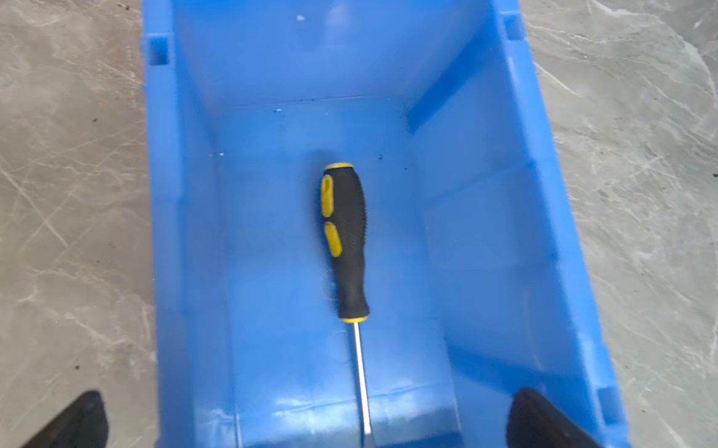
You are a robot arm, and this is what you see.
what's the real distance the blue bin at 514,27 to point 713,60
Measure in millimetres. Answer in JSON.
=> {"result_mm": 268}
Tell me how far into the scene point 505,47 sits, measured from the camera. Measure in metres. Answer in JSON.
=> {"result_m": 0.169}
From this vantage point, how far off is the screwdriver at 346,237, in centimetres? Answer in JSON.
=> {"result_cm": 23.3}
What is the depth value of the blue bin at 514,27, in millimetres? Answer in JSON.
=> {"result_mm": 173}
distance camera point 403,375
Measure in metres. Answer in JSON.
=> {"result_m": 0.254}
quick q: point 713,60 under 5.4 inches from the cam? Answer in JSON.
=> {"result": false}
